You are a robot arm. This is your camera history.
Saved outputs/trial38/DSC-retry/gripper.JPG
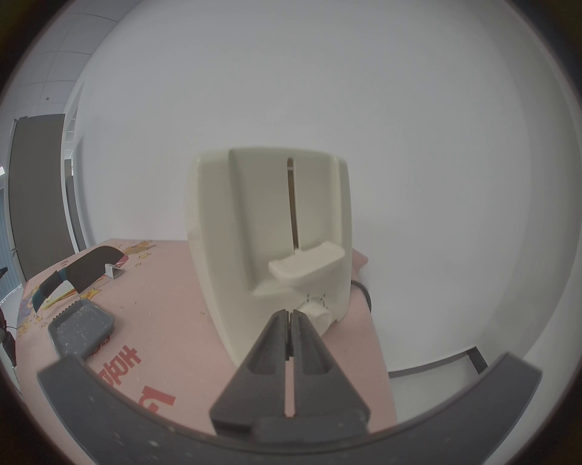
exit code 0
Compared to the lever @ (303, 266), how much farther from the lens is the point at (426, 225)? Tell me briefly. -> Around 0.225 m, I think.
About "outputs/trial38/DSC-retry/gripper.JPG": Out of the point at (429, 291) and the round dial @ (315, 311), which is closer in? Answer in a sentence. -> I'd say the round dial @ (315, 311).
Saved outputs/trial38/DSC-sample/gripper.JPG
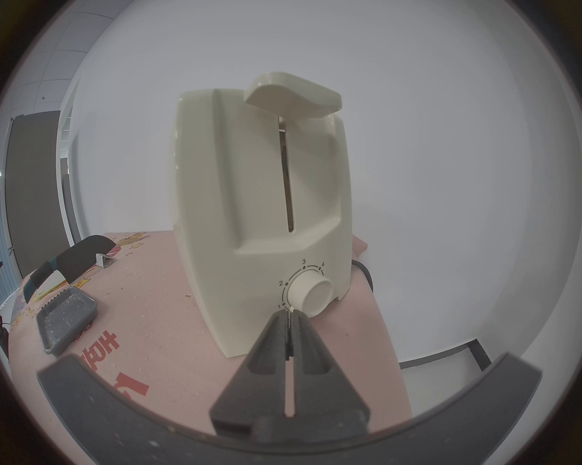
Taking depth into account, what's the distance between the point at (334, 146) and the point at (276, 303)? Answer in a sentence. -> It comes to 0.109 m.
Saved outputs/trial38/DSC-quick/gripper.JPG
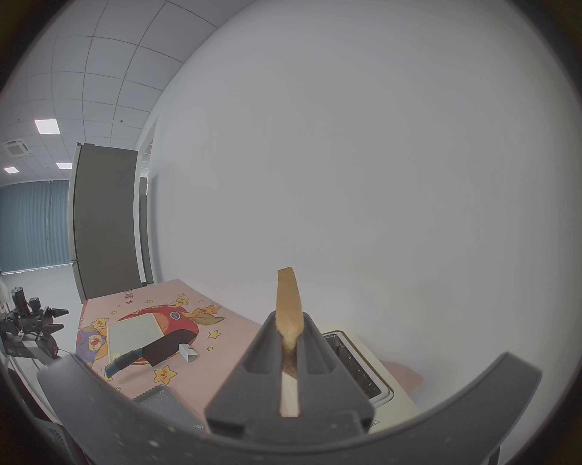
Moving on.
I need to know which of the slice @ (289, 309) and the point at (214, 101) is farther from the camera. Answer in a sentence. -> The point at (214, 101) is deeper.
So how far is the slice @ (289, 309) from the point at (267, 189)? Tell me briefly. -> 0.404 m
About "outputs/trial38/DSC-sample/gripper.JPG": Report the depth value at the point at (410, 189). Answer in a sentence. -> It's roughly 0.297 m from the lens.
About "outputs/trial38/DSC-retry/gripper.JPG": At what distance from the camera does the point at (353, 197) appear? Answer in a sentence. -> I'd say 0.336 m.
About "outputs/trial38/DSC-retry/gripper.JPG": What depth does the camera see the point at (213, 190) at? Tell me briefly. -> Somewhere near 0.070 m.
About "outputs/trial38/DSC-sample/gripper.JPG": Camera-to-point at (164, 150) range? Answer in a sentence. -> That's 0.364 m.
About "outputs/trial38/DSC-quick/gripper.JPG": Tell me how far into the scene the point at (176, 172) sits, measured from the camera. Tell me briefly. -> 0.785 m or so.
